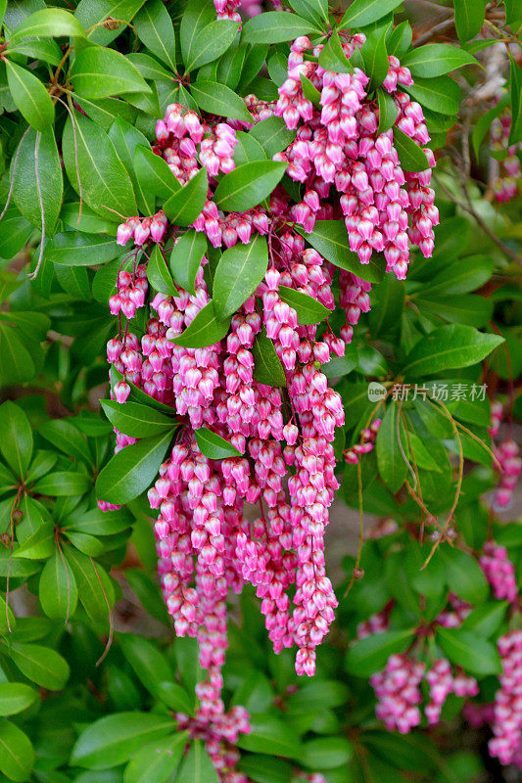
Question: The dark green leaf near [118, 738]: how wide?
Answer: 2.5 cm.

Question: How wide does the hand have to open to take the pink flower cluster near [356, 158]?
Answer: 6.1 cm.

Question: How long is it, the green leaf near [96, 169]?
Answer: 5.7 cm.

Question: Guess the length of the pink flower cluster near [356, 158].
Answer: 9.9 cm.

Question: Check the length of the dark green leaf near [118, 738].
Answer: 5.6 cm.

